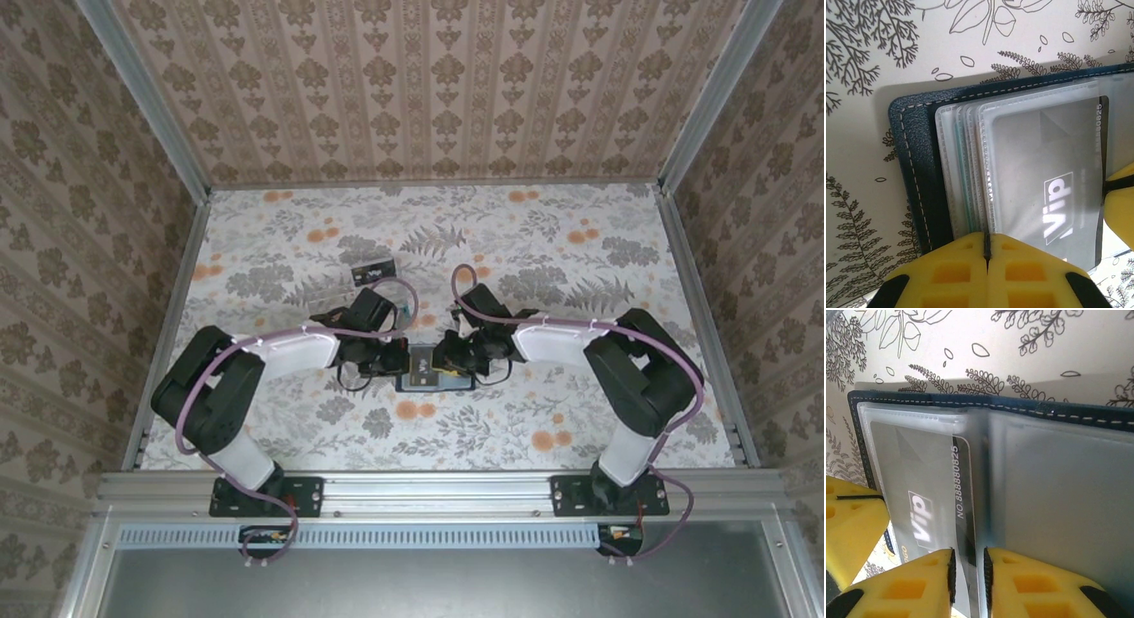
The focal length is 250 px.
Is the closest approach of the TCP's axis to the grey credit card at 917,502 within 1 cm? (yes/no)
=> No
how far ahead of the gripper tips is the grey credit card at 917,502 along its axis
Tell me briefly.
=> 1.8 cm ahead.
